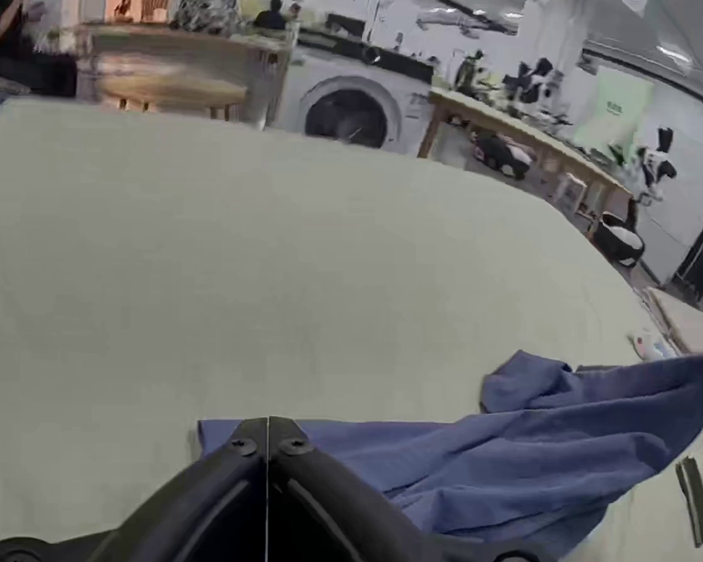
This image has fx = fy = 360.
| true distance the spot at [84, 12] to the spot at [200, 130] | 6.18 m. |
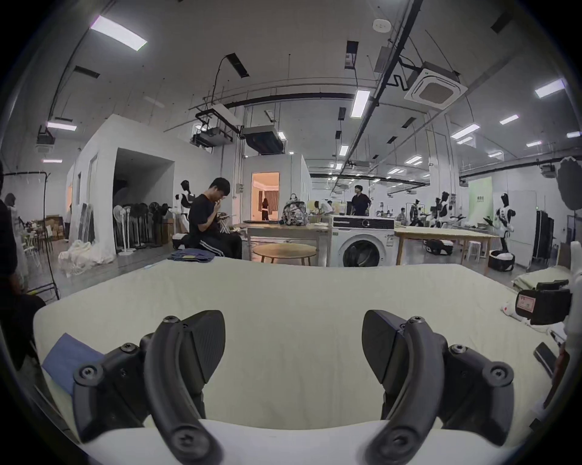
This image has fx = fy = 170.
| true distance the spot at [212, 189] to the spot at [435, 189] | 7.21 m. |
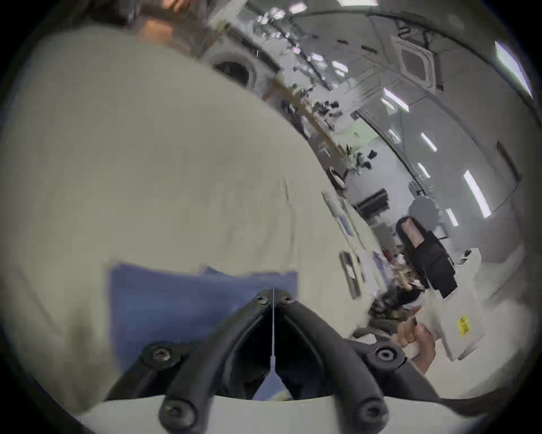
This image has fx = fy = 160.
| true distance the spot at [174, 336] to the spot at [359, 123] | 6.21 m. |
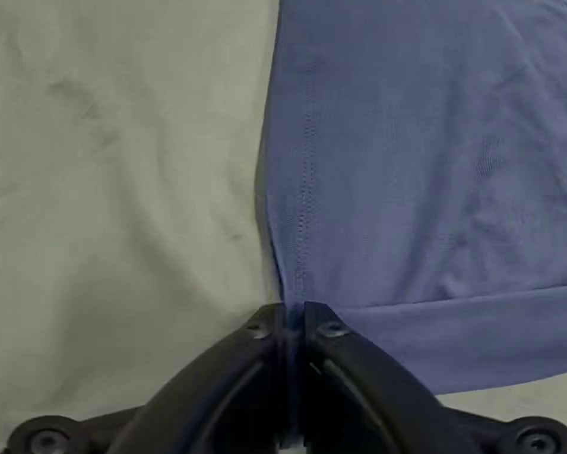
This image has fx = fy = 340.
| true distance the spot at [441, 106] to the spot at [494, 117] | 0.04 m. |
